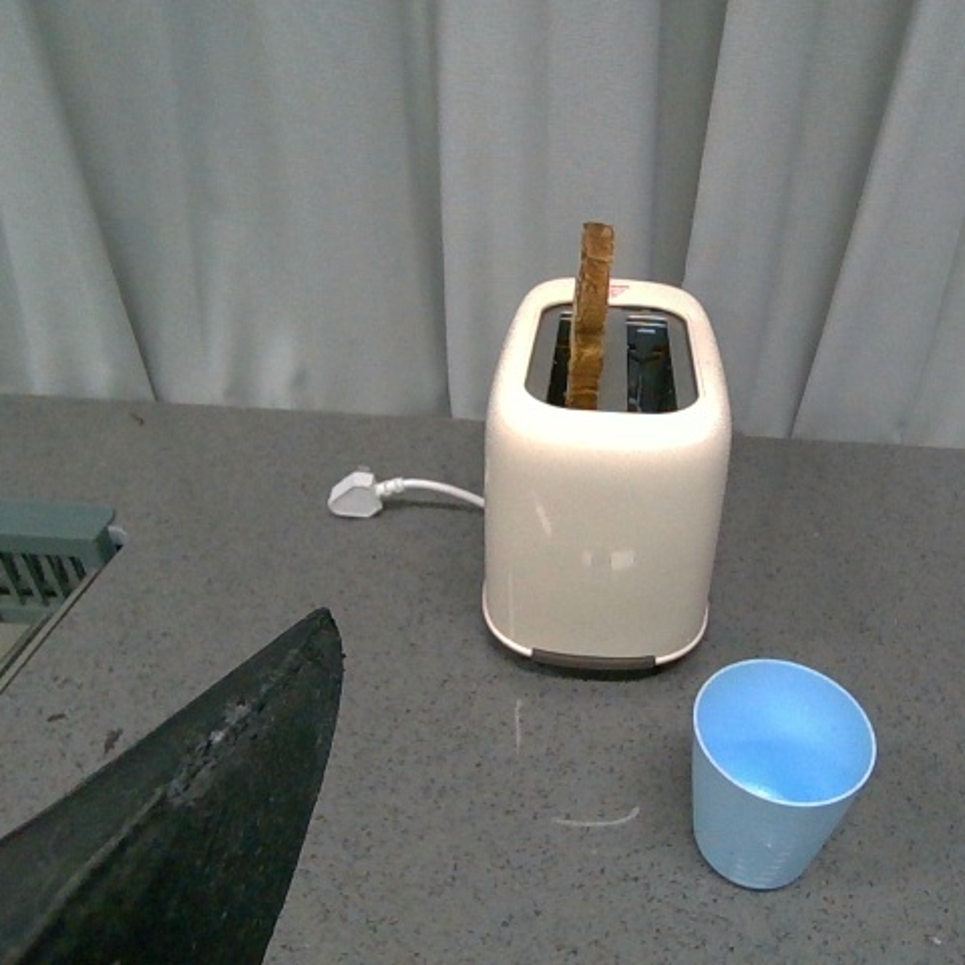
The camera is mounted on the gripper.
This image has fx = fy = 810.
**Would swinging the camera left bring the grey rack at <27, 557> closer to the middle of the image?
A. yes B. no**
A. yes

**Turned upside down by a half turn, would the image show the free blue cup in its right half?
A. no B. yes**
A. no

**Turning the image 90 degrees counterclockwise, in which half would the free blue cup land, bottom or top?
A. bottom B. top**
B. top

